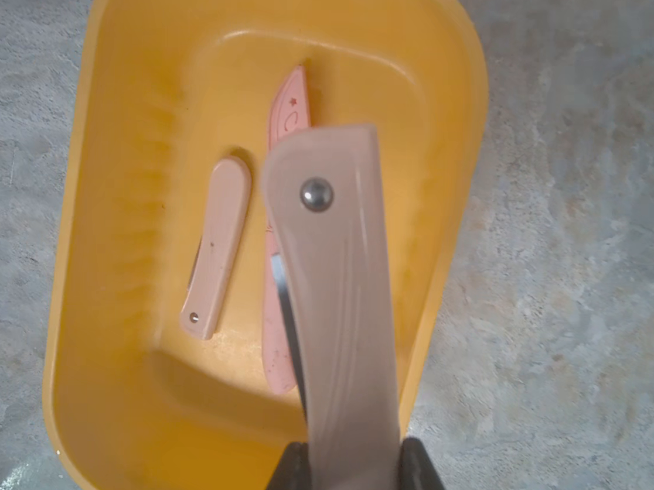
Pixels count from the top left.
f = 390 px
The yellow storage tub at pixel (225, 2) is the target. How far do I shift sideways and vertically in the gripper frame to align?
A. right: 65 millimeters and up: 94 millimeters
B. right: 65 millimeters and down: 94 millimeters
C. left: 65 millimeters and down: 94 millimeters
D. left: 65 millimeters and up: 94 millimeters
D. left: 65 millimeters and up: 94 millimeters
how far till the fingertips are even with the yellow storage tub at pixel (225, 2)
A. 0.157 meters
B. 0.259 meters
A. 0.157 meters
